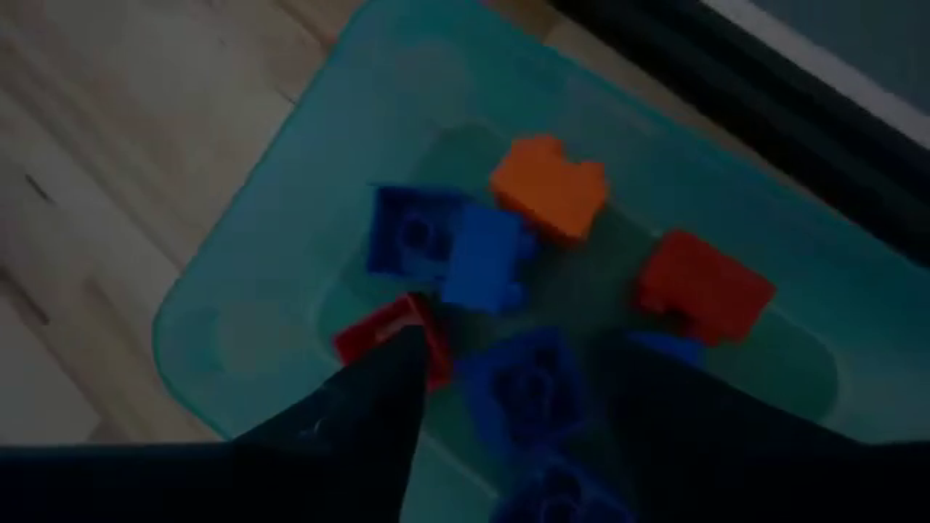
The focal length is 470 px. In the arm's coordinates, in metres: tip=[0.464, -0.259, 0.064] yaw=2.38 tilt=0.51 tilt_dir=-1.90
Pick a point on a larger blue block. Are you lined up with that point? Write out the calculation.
Larger blue block: at (560, 494)
Going straight down, the gripper lands at: (533, 335)
Gap right in the image ≈ 0.007 m
Gap up in the image ≈ -0.048 m
Image right, in the arm's axes = (cos(yaw), sin(yaw)) = (cos(2.38), sin(2.38)) = (-0.724, 0.690)
Image up, in the arm's axes = (-sin(yaw), cos(yaw)) = (-0.690, -0.724)
Move = gap right · image right + gap up · image up = 0.007 · (-0.724, 0.690) + (-0.048) · (-0.690, -0.724) = (0.028, 0.040) m
Goal = tip + move = (0.464, -0.259) + (0.028, 0.040) = (0.492, -0.219) m
Distance to move = √(0.028² + 0.040²) = 0.049 m
Lined up (within 0.02 m)? 0.049 ≥ 0.02, so no
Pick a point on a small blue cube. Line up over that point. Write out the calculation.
Small blue cube: at (414, 223)
Going straight down, the gripper lands at: (533, 335)
Gap right in the image ≈ -0.037 m
Gap up in the image ≈ 0.036 m
Image right, in the arm's axes = (cos(yaw), sin(yaw)) = (cos(2.38), sin(2.38)) = (-0.724, 0.690)
Image up, in the arm's axes = (-sin(yaw), cos(yaw)) = (-0.690, -0.724)
Move = gap right · image right + gap up · image up = -0.037 · (-0.724, 0.690) + 0.036 · (-0.690, -0.724) = (0.002, -0.052) m
Goal = tip + move = (0.464, -0.259) + (0.002, -0.052) = (0.466, -0.311) m
Distance to move = √(0.002² + (-0.052)²) = 0.052 m
Already lined up (within 0.02 m)? 0.052 ≥ 0.02, so no
